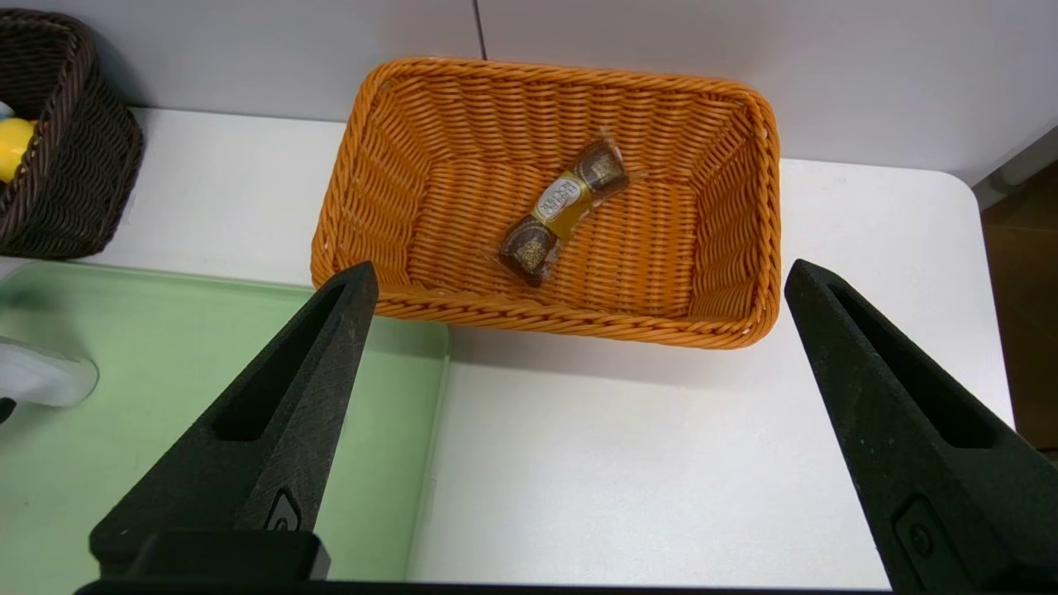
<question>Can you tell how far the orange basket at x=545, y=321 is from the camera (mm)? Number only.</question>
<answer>322</answer>
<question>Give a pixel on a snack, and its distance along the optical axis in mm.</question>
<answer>x=566, y=207, 390 mm</answer>
